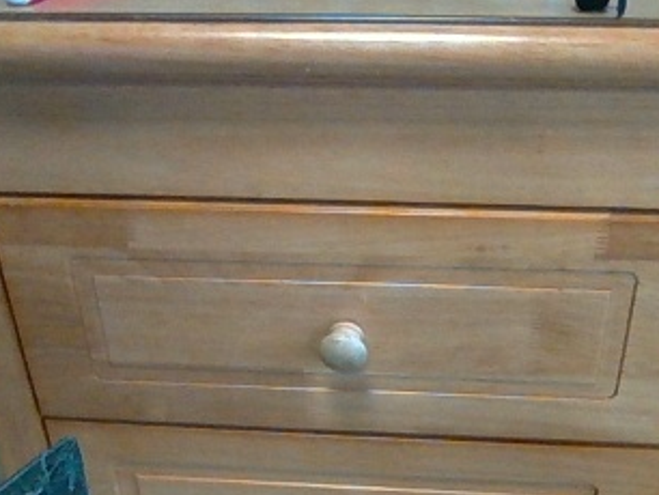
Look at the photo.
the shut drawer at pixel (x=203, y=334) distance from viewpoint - 0.47m
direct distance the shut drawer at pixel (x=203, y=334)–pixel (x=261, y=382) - 0.04m
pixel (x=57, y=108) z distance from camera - 0.42m
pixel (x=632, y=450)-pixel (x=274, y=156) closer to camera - pixel (x=274, y=156)
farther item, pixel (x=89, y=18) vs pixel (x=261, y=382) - pixel (x=261, y=382)
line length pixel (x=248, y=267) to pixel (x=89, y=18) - 0.14m
